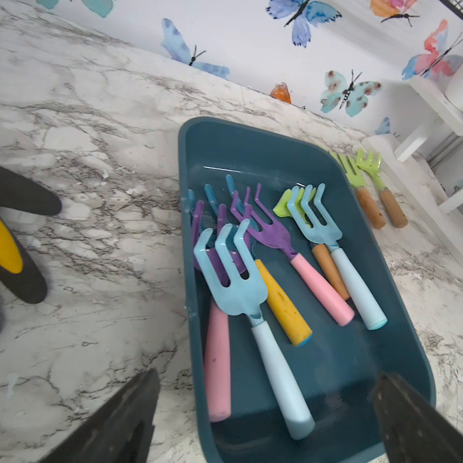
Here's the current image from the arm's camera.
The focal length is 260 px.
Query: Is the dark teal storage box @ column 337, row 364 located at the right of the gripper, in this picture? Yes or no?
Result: yes
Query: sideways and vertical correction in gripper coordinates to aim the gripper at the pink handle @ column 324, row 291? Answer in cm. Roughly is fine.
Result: right 8 cm, down 12 cm
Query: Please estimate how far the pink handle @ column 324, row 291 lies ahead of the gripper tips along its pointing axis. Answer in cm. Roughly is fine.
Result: around 20 cm
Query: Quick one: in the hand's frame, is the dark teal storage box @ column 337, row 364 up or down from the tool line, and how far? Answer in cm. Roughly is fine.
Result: down 18 cm
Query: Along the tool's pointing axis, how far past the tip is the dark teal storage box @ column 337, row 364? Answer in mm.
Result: around 147 mm
